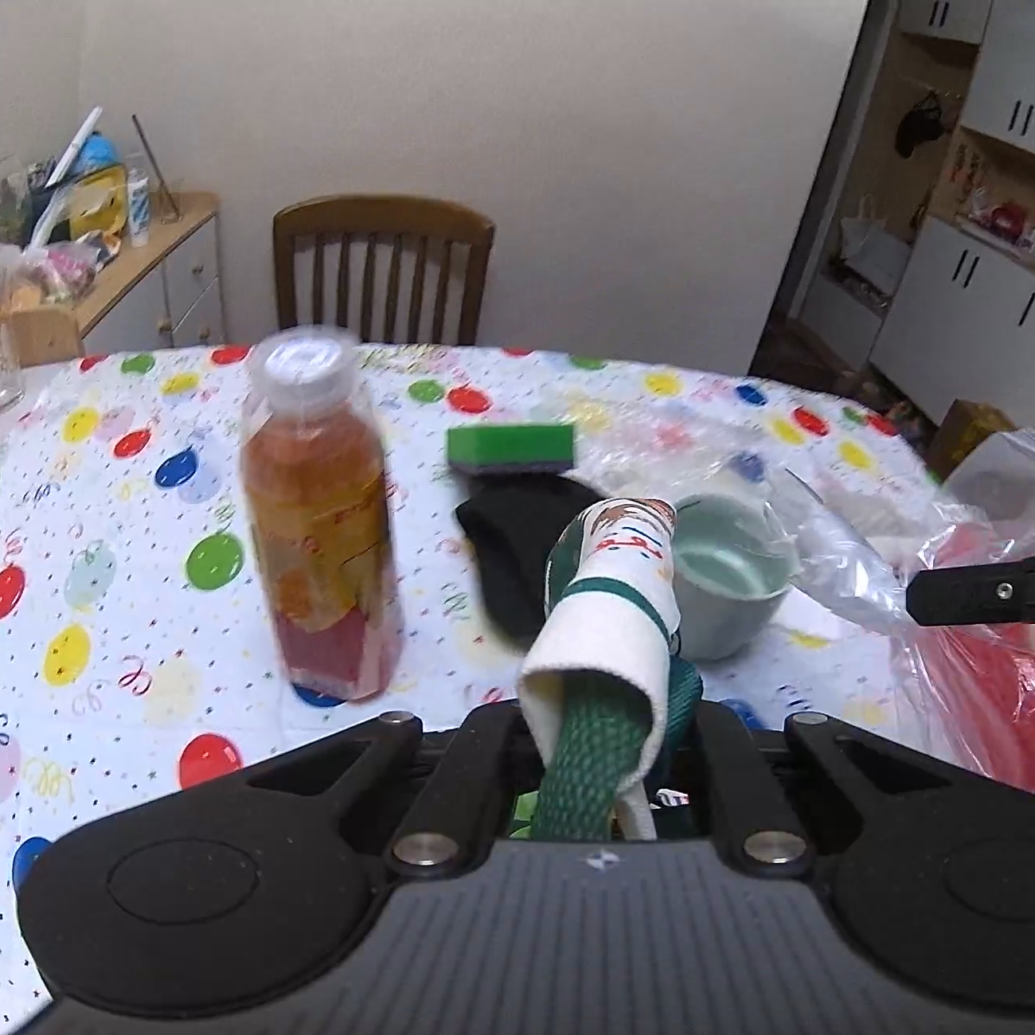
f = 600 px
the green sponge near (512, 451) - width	3.1 cm
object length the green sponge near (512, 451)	8.6 cm
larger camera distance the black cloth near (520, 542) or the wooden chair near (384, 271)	The wooden chair
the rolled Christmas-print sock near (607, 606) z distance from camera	8.8 cm
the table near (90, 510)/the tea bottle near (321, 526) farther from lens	The table
